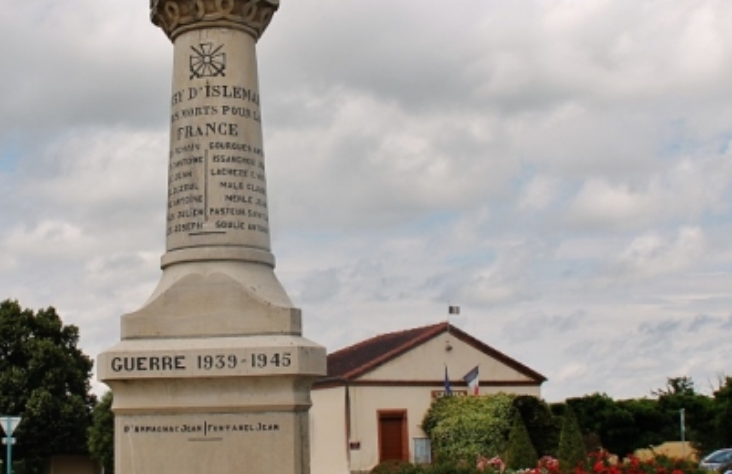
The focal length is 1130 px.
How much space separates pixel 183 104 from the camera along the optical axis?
28.1 feet

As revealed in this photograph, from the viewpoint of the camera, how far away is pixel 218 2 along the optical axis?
854cm

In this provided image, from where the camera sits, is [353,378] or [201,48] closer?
[201,48]

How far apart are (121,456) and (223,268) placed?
151cm

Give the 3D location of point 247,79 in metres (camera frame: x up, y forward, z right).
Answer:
(1.22, 8.63, -0.91)

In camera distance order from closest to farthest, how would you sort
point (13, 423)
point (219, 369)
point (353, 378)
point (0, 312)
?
point (219, 369) → point (13, 423) → point (353, 378) → point (0, 312)

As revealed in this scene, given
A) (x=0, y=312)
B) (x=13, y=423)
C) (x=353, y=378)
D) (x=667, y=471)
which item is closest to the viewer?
(x=667, y=471)

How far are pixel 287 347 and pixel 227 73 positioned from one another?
222 cm

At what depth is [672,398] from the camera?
55.1 m

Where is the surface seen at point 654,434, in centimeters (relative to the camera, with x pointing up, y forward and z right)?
(-882, 5242, 1282)

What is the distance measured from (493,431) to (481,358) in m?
5.71

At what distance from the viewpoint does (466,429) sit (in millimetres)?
36948

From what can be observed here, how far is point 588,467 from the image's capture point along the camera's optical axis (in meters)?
22.4

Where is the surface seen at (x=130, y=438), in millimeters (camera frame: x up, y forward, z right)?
(-1409, 7842, -1645)

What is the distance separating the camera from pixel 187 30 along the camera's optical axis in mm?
8670

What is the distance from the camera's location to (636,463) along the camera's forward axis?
22255 millimetres

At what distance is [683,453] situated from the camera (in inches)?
1648

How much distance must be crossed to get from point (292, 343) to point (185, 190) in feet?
5.04

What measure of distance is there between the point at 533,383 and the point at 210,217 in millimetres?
35821

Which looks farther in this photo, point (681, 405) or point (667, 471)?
point (681, 405)

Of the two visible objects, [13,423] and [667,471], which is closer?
[667,471]

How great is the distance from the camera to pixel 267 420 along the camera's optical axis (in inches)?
308

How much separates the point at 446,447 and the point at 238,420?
3023cm
